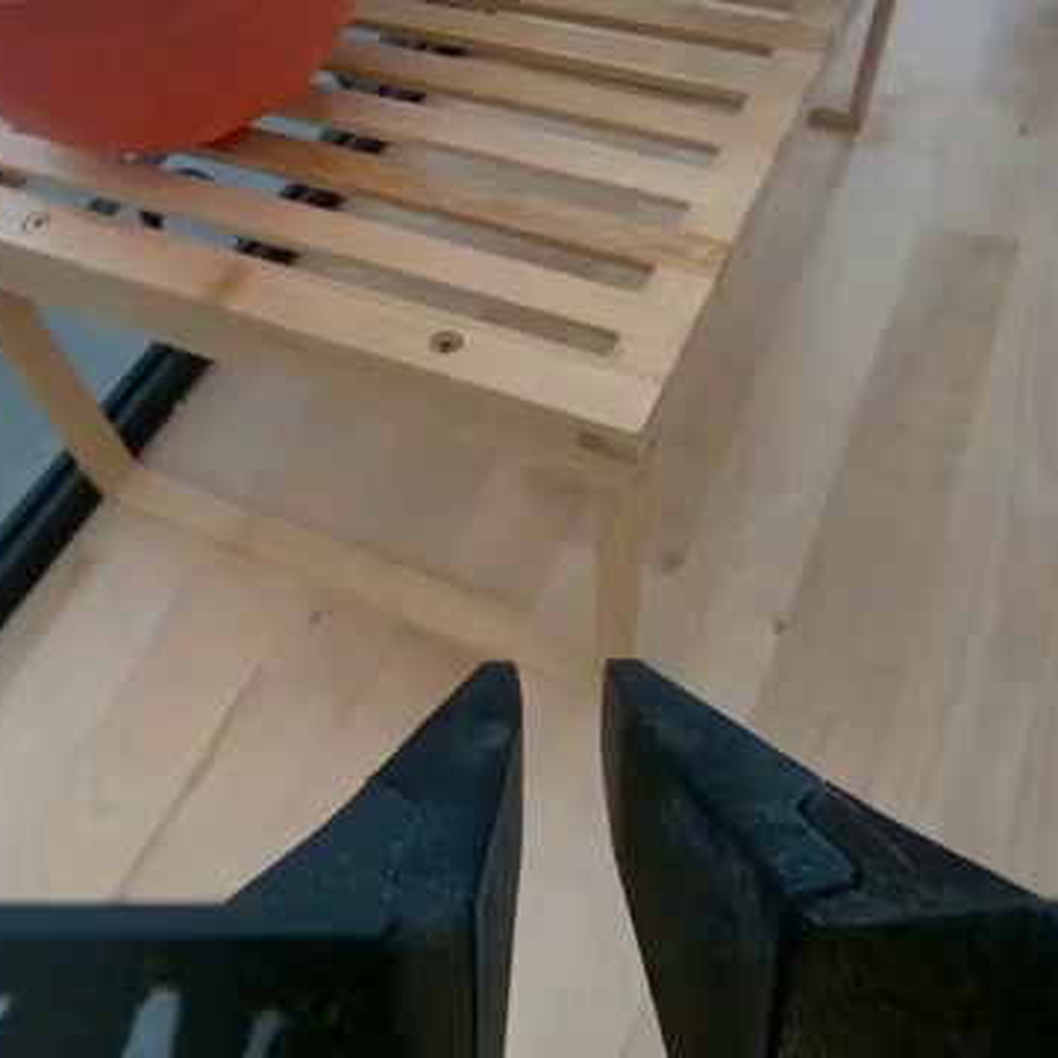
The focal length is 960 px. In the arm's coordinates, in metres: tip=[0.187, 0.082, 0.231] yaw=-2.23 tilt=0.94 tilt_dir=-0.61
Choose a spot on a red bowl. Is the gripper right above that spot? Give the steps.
Red bowl: pixel (110, 74)
Where the gripper would land: (570, 1005)
Offset right in the picture ≈ -0.101 m
Offset up in the picture ≈ 0.175 m
Picture right, in the arm's axes = (cos(yaw), sin(yaw)) = (cos(-2.23), sin(-2.23)) = (-0.612, -0.790)
Picture up, in the arm's axes = (-sin(yaw), cos(yaw)) = (0.790, -0.612)
Move = offset right · picture right + offset up · picture up = -0.101 · (-0.612, -0.790) + 0.175 · (0.790, -0.612) = (0.200, -0.027) m
Target = tip + move = (0.187, 0.082) + (0.200, -0.027) = (0.387, 0.055) m
Distance to move = √(0.200² + (-0.027)²) = 0.202 m
Lined up (within 0.02 m)? 0.202 ≥ 0.02, so no
